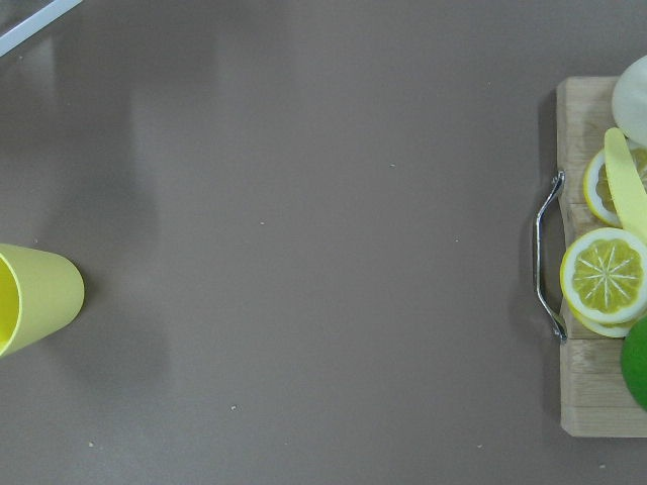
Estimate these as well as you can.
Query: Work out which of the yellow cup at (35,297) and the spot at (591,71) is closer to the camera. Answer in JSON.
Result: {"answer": "yellow cup at (35,297)"}
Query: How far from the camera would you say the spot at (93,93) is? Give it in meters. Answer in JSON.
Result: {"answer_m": 0.342}
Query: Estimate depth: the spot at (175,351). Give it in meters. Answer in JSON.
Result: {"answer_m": 0.334}
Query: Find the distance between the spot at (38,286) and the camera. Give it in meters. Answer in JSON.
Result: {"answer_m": 0.277}
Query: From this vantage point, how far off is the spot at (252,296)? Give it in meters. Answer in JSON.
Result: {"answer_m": 0.332}
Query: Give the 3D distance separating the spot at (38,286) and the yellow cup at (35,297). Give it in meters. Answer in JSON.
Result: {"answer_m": 0.009}
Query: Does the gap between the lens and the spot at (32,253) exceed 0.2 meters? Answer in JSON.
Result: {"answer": true}
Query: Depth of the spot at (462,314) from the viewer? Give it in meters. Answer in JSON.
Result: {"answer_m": 0.324}
